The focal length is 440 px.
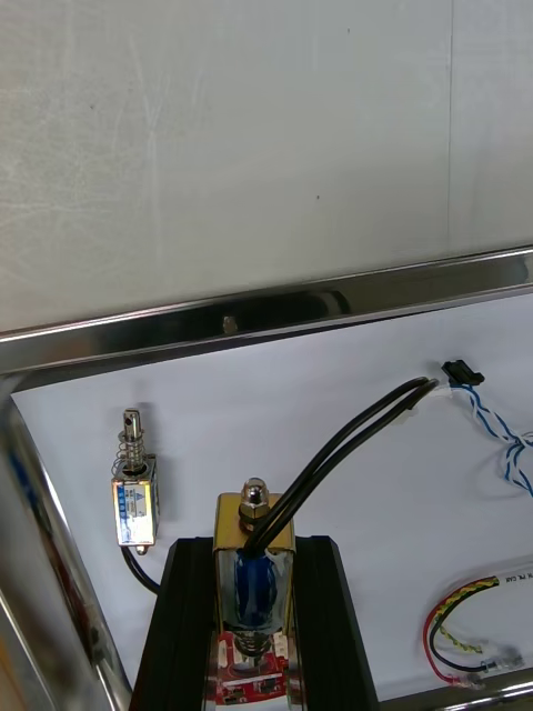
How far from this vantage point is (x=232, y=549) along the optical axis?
91 millimetres

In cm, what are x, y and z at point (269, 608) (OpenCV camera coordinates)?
(0.3, 5.5, 9.0)

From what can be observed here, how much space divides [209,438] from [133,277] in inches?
2.56

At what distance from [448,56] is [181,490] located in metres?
0.175

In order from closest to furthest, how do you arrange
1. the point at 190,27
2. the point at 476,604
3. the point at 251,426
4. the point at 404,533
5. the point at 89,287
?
the point at 190,27, the point at 89,287, the point at 251,426, the point at 404,533, the point at 476,604

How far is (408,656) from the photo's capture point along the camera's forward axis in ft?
0.716

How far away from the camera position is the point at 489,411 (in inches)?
6.87

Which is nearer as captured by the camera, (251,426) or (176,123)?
(176,123)

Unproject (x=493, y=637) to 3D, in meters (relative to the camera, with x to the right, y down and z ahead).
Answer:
(0.121, 0.149, 0.220)

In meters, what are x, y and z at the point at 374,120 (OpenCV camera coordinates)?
(0.037, -0.071, 0.136)

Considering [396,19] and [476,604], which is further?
[476,604]

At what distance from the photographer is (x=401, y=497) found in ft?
0.602

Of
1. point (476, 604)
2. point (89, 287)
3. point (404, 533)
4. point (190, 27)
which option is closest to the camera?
point (190, 27)

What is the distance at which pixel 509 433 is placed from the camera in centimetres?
17.9

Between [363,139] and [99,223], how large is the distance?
0.088 m

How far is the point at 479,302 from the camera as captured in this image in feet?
0.522

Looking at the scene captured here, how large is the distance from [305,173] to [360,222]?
0.024 meters

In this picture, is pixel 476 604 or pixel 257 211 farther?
pixel 476 604

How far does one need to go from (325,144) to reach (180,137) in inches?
1.78

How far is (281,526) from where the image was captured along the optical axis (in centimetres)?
9.1

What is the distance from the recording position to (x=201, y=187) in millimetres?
137

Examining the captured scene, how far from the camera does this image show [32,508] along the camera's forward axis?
159mm

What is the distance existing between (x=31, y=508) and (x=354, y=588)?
0.143 m
